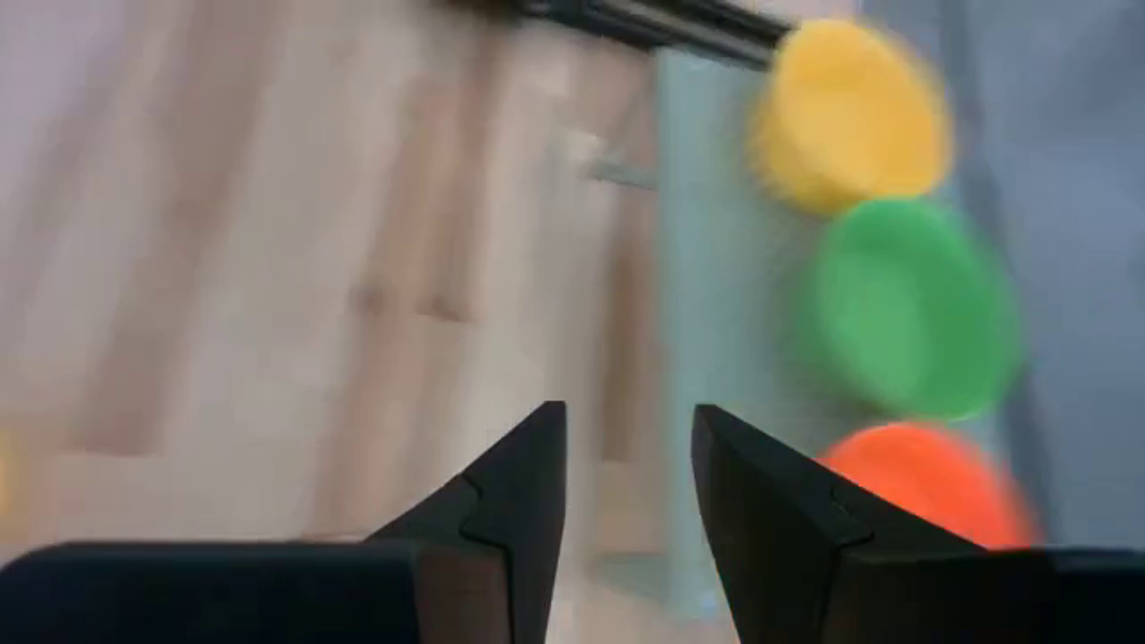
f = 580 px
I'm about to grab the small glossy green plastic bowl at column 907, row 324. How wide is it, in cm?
11.7 cm.
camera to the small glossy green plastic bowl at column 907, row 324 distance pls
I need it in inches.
12.8 in.
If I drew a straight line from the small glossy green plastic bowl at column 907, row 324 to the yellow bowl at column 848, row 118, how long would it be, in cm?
12.0 cm.
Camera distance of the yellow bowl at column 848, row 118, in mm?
318 mm.
